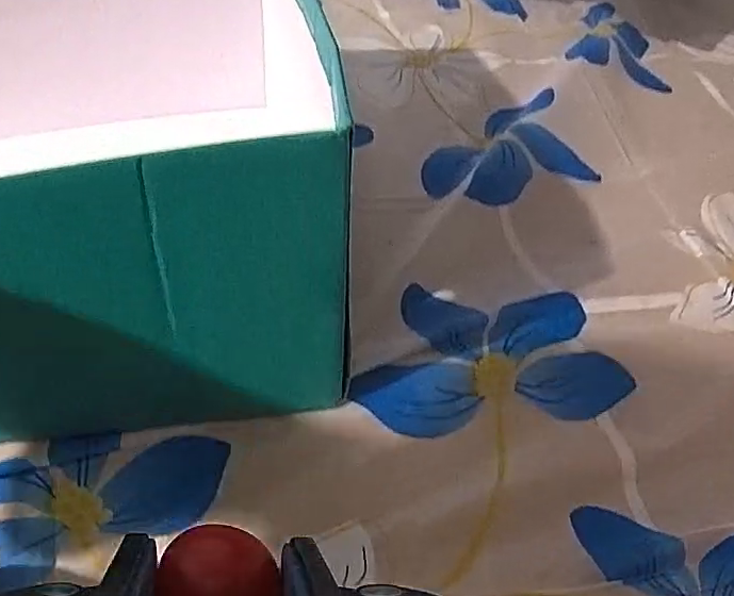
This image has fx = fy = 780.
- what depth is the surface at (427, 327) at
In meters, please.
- About 0.300 meters
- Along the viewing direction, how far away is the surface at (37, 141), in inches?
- About 15.2 inches
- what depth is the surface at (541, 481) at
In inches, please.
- About 10.0 inches
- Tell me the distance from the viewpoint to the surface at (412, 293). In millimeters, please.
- About 314 millimeters
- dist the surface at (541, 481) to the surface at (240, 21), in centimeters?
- About 25.8 centimeters
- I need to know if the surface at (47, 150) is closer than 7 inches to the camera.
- No
